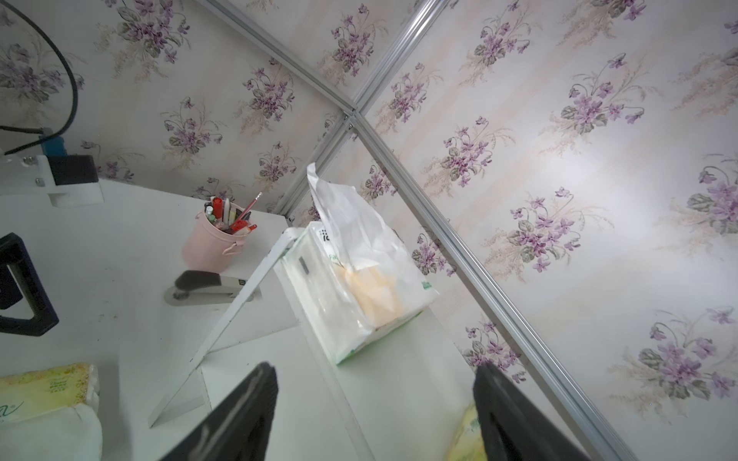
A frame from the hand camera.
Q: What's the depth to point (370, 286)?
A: 195 mm.
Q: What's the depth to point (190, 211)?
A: 611 mm.
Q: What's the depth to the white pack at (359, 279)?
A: 192 mm.
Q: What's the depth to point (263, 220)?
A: 768 mm.
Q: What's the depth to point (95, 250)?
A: 429 mm.
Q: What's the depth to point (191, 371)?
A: 282 mm.
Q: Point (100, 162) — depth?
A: 553 mm.
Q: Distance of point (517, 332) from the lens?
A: 430 mm.
